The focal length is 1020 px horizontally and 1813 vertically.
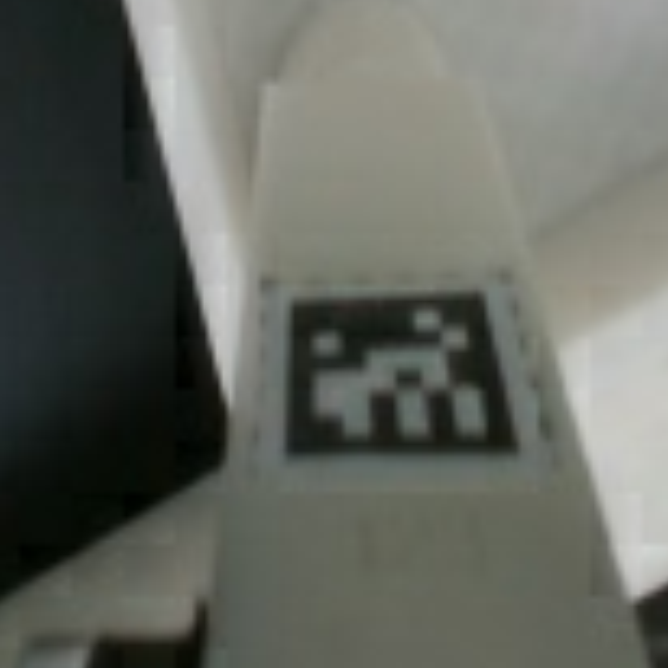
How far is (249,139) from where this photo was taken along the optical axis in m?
0.173

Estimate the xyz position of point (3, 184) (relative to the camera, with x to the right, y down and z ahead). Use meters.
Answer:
(-0.057, -0.015, 0.177)

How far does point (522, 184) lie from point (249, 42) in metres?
0.049

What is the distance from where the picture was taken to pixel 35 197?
0.177m

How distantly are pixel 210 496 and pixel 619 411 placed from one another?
0.072 metres

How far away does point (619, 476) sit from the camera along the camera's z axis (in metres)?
0.161

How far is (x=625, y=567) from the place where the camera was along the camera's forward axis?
6.48 inches

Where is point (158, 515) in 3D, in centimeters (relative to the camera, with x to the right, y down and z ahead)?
(-3.2, 1.8, 18.9)

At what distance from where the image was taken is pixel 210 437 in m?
0.188

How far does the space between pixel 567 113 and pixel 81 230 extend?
0.279 feet

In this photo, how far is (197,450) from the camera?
189 mm

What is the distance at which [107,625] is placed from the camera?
0.577ft

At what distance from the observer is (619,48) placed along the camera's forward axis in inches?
6.74

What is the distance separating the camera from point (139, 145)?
17.5cm

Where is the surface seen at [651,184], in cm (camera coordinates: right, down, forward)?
(5.4, -1.4, 17.3)

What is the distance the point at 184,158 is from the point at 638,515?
0.077 metres
